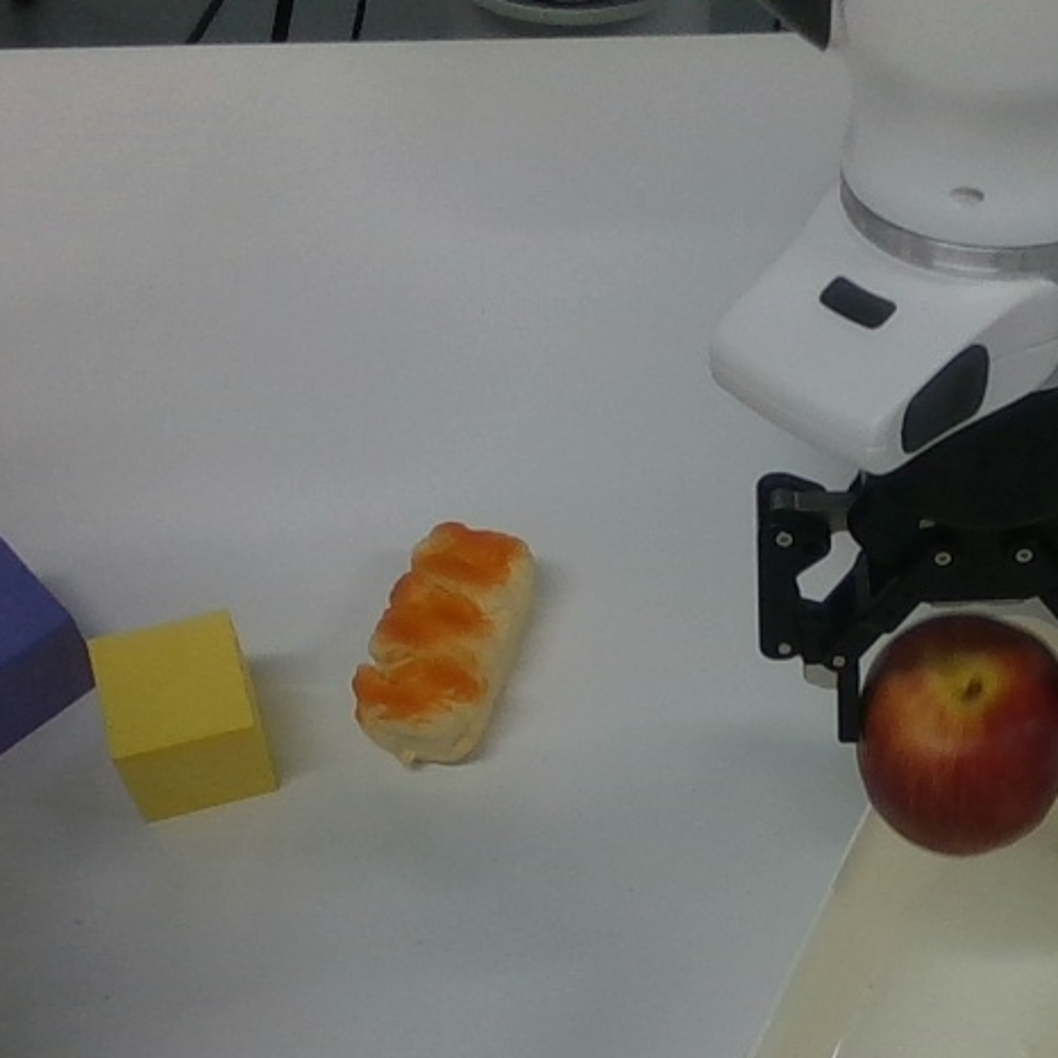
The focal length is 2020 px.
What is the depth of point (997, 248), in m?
0.52
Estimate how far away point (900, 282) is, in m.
0.53
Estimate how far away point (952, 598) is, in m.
0.65
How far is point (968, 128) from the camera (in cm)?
49.7
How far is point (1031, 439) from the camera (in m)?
0.57
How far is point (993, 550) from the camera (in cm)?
63.6
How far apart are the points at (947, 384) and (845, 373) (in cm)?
2.7
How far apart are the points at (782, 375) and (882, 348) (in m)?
0.03
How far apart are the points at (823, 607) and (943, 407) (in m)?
0.16
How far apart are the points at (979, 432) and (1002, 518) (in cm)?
3.2
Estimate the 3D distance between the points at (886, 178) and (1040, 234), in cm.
4.2
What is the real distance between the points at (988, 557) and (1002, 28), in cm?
19.7
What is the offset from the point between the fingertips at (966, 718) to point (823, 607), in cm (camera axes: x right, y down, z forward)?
-5.2, -3.6, -3.3
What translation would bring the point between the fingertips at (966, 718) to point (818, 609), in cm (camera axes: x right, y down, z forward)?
-5.3, -3.5, -3.5
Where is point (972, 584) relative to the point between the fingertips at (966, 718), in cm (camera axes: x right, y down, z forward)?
-0.5, -4.1, -6.2
